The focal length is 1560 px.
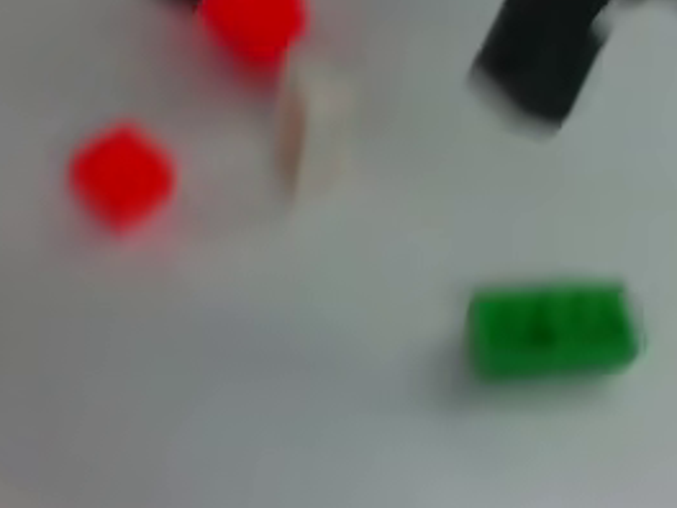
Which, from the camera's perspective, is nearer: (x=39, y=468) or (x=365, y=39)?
(x=39, y=468)

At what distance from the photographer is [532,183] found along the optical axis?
0.354 m

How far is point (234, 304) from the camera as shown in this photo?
32.3 cm

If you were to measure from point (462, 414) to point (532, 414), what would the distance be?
14 millimetres

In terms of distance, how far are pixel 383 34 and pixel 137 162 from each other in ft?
0.265

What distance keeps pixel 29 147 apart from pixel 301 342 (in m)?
0.077

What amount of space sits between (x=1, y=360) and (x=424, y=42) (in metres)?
0.134

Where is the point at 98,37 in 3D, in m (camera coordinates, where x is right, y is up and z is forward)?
(-0.056, 0.051, 0.367)

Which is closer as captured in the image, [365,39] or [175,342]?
[175,342]

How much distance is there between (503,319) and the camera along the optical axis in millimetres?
315

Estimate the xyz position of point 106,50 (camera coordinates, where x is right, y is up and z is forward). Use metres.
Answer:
(-0.054, 0.048, 0.365)

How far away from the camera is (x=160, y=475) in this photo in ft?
0.971

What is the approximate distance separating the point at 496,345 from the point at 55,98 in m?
0.117

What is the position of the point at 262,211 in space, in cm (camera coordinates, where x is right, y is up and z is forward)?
(-1.6, 0.9, 34.0)

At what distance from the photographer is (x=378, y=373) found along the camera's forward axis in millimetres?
317

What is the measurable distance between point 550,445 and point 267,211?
80 mm

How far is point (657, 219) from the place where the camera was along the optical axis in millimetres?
352

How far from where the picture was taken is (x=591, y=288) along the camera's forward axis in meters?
0.324

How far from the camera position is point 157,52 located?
1.202 feet

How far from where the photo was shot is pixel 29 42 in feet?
1.191

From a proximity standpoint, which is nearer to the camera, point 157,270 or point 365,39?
point 157,270
